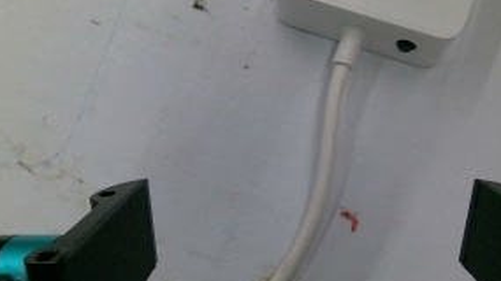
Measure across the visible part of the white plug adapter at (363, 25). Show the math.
Actual size ≈ 7.7 cm
Endpoints: (292, 25), (463, 25)
Apparent size = 463 − 292 = 171 px
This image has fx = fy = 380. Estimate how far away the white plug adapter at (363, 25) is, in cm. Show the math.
Depth = focal length × actual size / apparent size = 380 × 7.7 / 171 = 17.1 cm
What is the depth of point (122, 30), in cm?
20.3
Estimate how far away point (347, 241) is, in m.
0.183
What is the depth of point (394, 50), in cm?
17.8
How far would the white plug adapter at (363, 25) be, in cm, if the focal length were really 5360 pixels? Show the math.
Depth = focal length × actual size / apparent size = 5360 × 7.7 / 171 = 241.4 cm
